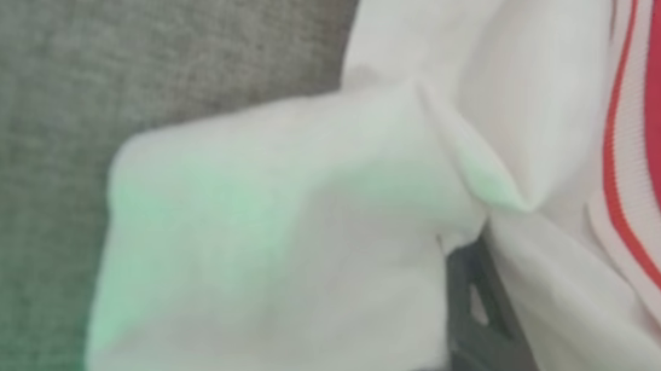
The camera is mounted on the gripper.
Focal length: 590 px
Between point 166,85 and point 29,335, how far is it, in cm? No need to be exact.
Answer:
Estimated: 3 cm.
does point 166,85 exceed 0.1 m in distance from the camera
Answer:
Nope.
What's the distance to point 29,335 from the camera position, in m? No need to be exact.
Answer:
Looks like 0.07 m.
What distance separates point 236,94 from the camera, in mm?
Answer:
81 mm.
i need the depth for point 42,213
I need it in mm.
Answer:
That's 70 mm.
